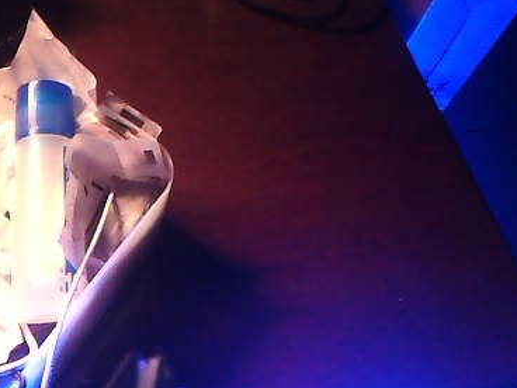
Prompt: Camera distance of the translucent box at [117, 250], in cm? Answer in JSON.
Response: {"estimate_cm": 37.7}

Prompt: How far do the arm's fingertips sit from the liquid glue at [40, 194], in cm? Answer in JSON.
Response: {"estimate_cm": 31.7}

Prompt: Should you shift left or right to be lined up with the translucent box at [117, 250]? Answer in JSON.
Response: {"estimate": "left"}

